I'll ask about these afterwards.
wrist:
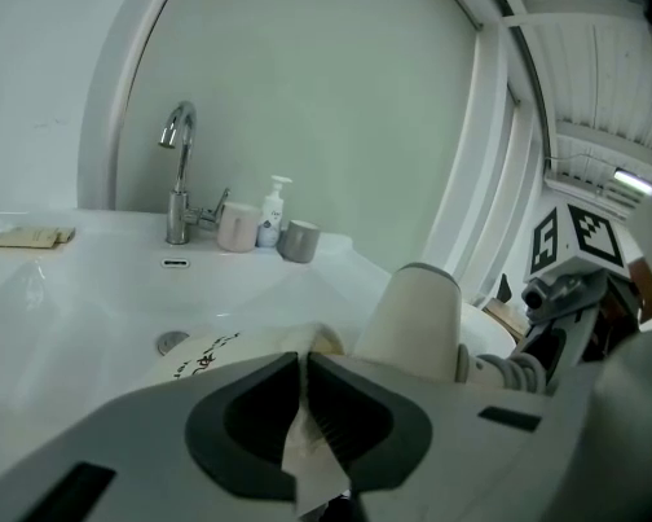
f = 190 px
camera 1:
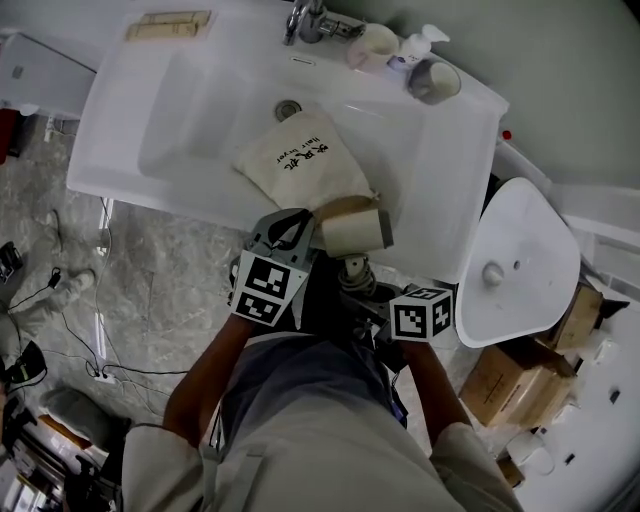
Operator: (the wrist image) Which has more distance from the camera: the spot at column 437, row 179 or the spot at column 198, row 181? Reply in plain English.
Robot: The spot at column 437, row 179 sits farther back.
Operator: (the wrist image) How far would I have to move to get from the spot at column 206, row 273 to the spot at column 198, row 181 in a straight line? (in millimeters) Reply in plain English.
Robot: It's about 311 millimetres.
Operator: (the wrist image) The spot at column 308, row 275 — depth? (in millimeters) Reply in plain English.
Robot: Estimated at 463 millimetres.
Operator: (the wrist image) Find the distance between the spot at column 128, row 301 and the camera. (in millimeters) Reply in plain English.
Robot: About 261 millimetres.
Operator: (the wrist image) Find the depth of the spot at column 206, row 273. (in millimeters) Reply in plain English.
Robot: 347 millimetres.
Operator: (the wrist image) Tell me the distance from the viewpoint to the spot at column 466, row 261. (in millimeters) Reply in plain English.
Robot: It's 1171 millimetres away.
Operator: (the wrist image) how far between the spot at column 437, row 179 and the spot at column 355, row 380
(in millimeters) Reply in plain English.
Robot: Looks like 1261 millimetres.
